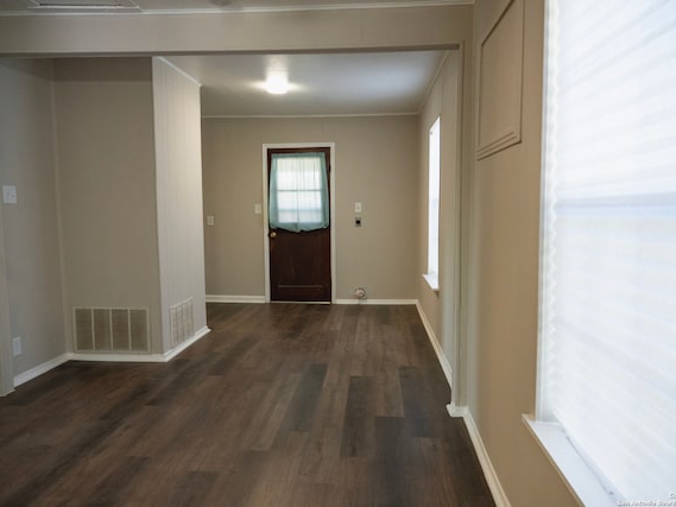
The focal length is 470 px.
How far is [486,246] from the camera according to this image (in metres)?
2.32

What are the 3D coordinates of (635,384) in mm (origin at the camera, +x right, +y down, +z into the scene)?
(652, 287, 1027)

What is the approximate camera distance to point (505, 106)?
6.40 ft

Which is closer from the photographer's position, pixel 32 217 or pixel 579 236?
pixel 579 236

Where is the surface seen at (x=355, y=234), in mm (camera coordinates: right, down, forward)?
(239, -254, 6258)

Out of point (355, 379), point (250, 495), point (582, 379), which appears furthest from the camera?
point (355, 379)

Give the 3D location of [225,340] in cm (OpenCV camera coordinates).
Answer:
(-109, 84, 453)

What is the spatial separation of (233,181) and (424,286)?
2963 mm

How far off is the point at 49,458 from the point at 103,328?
1.65m

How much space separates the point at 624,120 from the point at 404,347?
11.3 ft

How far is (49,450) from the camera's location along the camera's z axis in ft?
8.02

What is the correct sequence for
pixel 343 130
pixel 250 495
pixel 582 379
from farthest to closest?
1. pixel 343 130
2. pixel 250 495
3. pixel 582 379

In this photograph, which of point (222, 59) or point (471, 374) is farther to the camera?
point (222, 59)

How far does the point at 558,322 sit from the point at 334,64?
3.12 metres

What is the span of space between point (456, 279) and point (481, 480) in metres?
1.08

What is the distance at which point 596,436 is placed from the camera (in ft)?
4.03

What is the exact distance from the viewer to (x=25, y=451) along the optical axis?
7.98 ft

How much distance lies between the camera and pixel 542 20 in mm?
1477

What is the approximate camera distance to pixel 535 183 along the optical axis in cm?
155

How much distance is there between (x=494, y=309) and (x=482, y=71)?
4.01 feet

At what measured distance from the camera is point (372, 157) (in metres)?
6.15

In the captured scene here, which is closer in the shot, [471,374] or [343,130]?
[471,374]

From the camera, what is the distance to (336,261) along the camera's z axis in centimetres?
630
